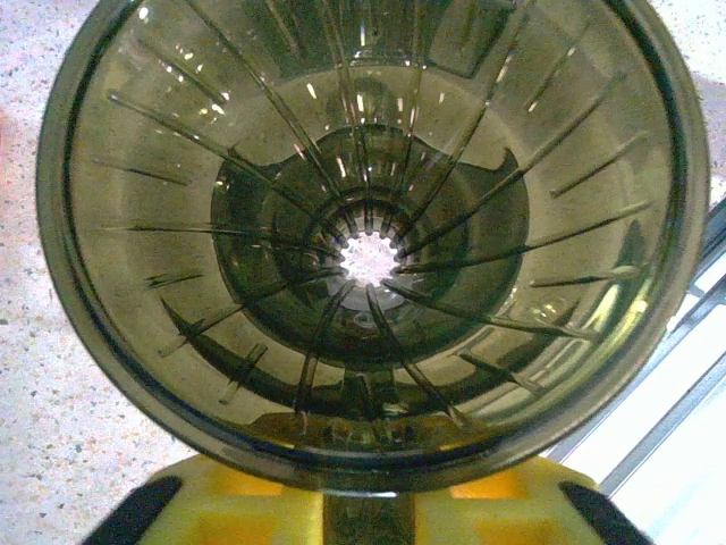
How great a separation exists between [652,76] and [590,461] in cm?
21.5

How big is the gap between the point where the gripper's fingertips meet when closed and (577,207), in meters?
0.068

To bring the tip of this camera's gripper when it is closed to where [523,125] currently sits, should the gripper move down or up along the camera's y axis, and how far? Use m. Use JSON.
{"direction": "up", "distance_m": 0.071}

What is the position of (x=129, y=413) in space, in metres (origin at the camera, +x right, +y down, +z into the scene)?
(-0.115, 0.070, 0.216)

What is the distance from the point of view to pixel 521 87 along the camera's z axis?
10.5 cm

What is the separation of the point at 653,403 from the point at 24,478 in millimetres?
324

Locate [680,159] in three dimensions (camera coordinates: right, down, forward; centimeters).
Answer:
(5.6, -2.0, 7.7)

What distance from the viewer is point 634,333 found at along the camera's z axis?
2.67 inches

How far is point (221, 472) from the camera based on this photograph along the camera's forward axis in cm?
6.6

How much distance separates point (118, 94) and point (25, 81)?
0.231 m

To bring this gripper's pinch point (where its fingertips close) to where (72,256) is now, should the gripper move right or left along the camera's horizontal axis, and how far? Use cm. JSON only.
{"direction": "left", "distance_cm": 4.8}

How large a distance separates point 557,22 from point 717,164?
26.7 centimetres

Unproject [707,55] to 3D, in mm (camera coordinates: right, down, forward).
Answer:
(236, -148, 299)

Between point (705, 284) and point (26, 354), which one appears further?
point (705, 284)

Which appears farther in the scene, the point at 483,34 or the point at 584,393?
the point at 483,34

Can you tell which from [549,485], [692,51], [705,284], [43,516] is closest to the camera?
[549,485]

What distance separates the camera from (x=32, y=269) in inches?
8.92

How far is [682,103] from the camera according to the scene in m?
0.078

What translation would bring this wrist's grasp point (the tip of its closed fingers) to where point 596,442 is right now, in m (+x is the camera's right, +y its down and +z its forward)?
(0.124, 0.057, 0.142)

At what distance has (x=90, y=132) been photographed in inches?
3.12

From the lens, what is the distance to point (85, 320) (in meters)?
0.066

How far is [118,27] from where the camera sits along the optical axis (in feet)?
0.260

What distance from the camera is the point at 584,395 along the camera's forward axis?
64mm

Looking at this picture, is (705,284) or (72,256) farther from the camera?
(705,284)

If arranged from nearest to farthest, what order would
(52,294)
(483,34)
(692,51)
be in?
(483,34)
(52,294)
(692,51)

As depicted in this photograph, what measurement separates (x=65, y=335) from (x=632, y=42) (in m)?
0.256

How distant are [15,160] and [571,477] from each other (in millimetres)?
295
